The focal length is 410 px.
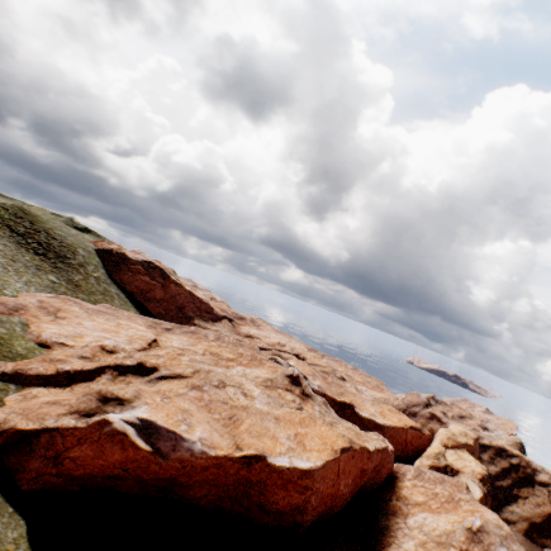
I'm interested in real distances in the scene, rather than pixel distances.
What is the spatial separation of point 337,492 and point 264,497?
26.4 ft

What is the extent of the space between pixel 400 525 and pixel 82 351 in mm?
35960

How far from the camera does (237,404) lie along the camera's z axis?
39.9 meters

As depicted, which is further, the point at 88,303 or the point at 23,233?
the point at 23,233

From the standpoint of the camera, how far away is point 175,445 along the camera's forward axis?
94.7 ft

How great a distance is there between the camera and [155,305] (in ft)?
237

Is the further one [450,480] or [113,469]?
[450,480]

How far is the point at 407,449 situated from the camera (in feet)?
202

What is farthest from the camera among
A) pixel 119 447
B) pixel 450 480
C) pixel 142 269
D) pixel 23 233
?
pixel 142 269

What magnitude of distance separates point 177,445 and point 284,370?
91.5 feet

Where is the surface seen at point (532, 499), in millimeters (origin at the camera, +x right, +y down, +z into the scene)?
(40825, 35621, 59841)

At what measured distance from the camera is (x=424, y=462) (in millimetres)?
56435

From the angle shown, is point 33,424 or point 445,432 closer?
point 33,424

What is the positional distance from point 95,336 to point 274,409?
65.4ft

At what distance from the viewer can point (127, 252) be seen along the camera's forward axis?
257 feet

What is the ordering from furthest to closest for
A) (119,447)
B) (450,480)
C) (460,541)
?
(450,480) > (460,541) > (119,447)

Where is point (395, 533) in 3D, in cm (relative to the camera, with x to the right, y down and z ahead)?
(1217, 2587, 3931)

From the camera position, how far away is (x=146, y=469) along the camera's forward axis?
92.7 feet

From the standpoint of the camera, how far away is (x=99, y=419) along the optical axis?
26874mm

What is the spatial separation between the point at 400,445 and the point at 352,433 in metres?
19.3

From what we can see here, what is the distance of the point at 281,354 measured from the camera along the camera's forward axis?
6785cm

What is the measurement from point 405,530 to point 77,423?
3336cm

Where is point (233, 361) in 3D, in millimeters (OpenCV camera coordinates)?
(-5405, 12010, 57042)
